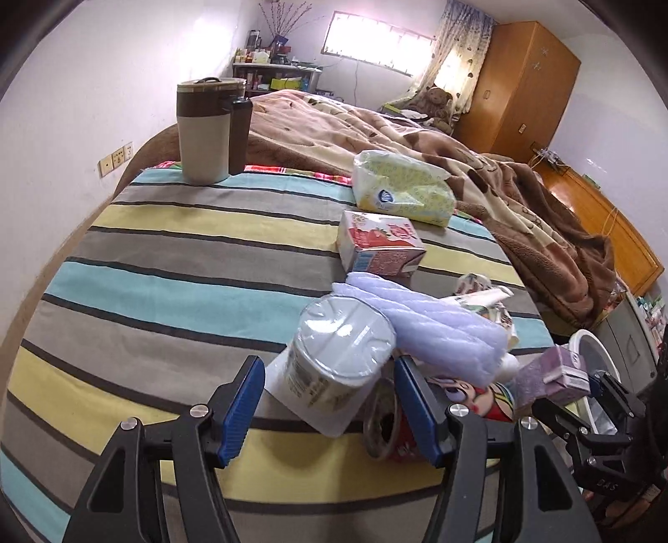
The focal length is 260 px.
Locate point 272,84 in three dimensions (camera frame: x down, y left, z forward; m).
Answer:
(-1.741, 0.497, 1.565)

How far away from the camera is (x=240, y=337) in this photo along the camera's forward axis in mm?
161

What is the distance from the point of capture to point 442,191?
305 mm

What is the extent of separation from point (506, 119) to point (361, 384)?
2.202m

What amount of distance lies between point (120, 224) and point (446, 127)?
2.598 metres

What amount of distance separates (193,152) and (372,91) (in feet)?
8.096

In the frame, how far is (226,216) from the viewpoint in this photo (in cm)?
23.9

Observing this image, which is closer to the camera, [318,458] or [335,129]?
[318,458]

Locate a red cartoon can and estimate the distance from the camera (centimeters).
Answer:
(390, 435), 11.0 centimeters

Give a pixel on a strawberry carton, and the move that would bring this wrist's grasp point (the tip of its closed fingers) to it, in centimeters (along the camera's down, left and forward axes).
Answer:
(378, 249), offset (-7.1, -3.8, 7.5)

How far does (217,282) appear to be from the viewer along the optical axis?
0.186m

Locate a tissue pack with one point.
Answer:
(401, 188)

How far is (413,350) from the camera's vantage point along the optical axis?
11.4cm

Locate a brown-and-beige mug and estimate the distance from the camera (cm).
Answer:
(209,130), 21.1 cm

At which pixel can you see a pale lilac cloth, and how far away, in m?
[439,330], 0.113 m

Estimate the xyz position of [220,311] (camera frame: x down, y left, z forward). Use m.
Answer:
(0.013, 0.079, 0.170)

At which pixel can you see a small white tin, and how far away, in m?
[338,355], 0.100 m

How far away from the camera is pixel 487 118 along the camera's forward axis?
4.791ft

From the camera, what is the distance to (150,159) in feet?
1.264

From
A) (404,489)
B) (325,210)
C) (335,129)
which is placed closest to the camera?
(404,489)

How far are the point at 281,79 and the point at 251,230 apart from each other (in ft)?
7.124

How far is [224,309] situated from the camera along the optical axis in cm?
17.2

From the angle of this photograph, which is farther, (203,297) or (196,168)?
(196,168)
